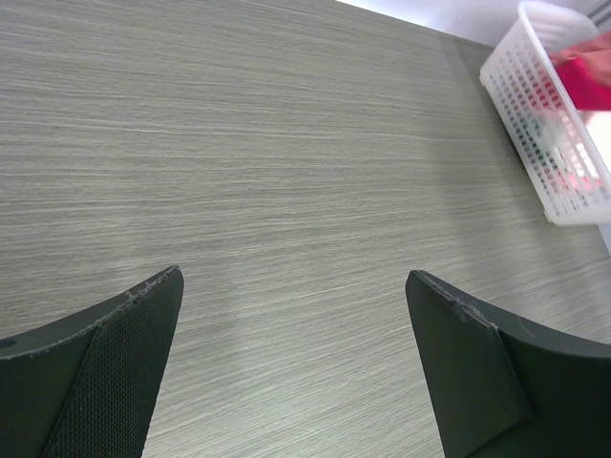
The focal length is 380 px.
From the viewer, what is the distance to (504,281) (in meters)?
0.47

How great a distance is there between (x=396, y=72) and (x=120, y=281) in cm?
42.8

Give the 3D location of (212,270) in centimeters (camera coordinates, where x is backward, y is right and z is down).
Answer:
(-29.5, -7.4, 3.1)

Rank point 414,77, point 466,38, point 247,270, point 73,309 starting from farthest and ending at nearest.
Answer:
point 466,38 → point 414,77 → point 247,270 → point 73,309

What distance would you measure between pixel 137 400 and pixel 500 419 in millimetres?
95

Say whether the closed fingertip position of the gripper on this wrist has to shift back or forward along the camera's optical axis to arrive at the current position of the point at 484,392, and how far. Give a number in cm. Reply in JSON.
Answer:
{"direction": "back", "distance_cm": 6.0}

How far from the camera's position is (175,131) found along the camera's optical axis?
31.9 cm

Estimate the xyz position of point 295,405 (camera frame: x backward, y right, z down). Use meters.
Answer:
(-0.291, -0.009, 0.136)

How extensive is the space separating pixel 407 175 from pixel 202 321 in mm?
288

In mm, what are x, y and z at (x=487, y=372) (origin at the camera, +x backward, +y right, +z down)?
(-87, 42, 33)

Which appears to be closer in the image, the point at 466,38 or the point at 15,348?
the point at 15,348

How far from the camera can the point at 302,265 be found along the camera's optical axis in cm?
33.5

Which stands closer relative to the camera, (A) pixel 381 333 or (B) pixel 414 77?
(A) pixel 381 333

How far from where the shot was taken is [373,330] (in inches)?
13.69

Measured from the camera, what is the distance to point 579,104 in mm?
509

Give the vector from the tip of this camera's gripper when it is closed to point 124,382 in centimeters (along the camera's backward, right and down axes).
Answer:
(5.0, -4.5, 2.2)

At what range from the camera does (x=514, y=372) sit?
0.08 m

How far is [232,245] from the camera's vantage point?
31.0cm

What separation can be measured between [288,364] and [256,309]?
0.05 m

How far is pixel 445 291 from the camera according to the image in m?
0.12

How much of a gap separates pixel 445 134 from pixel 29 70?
460 mm

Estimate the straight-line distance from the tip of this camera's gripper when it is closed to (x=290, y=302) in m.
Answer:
0.17

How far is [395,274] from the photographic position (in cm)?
38.3

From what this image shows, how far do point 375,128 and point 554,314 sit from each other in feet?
1.12

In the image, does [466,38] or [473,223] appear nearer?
[473,223]

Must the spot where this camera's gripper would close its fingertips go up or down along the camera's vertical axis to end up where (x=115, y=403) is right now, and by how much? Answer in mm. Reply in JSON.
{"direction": "down", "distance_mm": 25}

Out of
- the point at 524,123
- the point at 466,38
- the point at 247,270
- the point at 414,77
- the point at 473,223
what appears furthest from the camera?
the point at 466,38
